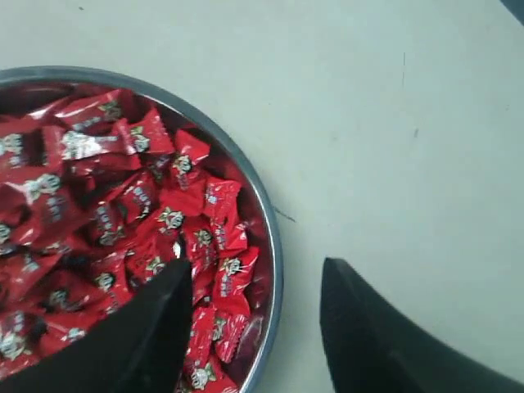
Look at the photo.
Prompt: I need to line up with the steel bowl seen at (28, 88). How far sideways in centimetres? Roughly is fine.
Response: Left by 12 centimeters

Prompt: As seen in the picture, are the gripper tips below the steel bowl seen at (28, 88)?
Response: Yes

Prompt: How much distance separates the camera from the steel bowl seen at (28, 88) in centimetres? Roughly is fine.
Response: 21 centimeters

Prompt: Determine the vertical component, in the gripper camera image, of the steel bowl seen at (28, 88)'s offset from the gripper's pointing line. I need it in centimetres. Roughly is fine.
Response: Up by 4 centimeters

